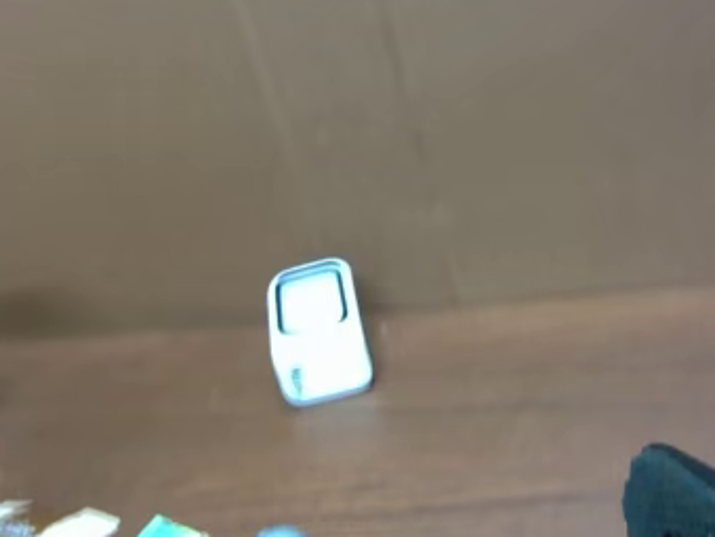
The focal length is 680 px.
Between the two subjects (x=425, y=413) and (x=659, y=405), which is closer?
(x=659, y=405)

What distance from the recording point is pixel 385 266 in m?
0.764

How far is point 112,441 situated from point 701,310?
1.923 ft

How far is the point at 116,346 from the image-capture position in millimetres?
892

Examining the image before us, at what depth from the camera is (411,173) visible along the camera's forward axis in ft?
2.288

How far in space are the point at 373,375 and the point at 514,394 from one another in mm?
142

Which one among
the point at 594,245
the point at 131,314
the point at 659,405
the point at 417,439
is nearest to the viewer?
the point at 659,405

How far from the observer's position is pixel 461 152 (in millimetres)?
671

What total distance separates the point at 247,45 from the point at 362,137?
15.0 centimetres

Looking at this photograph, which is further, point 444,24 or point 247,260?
point 247,260

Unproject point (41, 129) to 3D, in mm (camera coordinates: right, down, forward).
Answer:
(-391, -171, 802)

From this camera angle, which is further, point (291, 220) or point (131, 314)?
point (131, 314)

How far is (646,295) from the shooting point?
0.684 metres

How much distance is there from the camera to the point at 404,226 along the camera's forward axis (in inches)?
28.76

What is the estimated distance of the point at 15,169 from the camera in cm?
85.1

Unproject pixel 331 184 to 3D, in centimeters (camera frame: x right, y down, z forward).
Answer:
(-2.9, -9.1, 72.8)

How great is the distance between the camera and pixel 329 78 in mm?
666

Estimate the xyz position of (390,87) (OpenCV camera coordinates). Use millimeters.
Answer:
(31, -175, 654)

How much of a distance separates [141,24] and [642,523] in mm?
712

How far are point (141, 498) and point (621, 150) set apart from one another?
534mm

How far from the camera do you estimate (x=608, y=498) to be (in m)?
0.495

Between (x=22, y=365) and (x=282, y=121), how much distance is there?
526 mm

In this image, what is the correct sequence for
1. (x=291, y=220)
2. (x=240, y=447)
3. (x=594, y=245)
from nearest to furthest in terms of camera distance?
(x=240, y=447), (x=594, y=245), (x=291, y=220)
